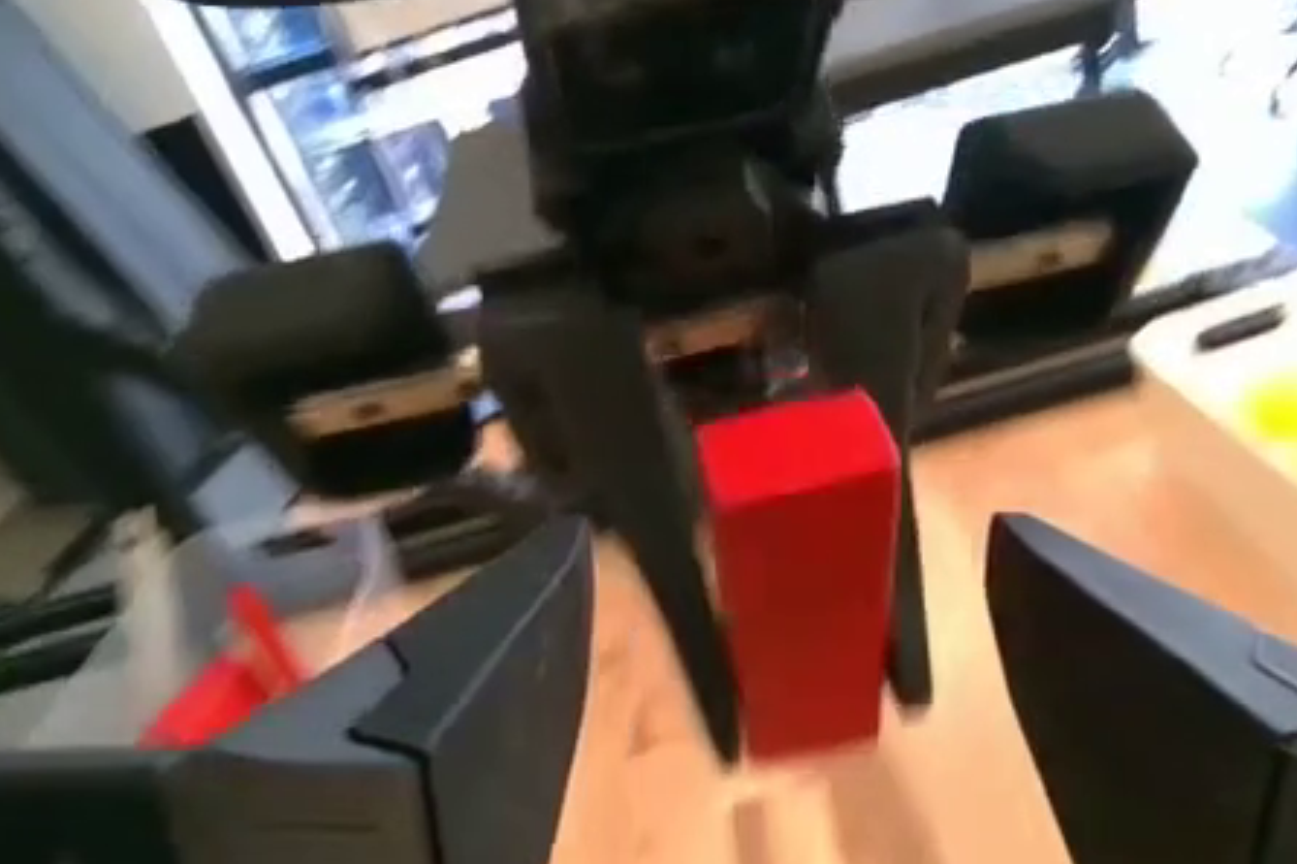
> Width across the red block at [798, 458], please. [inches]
I'd say 1 in.
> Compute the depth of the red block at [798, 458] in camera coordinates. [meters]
About 0.12 m.
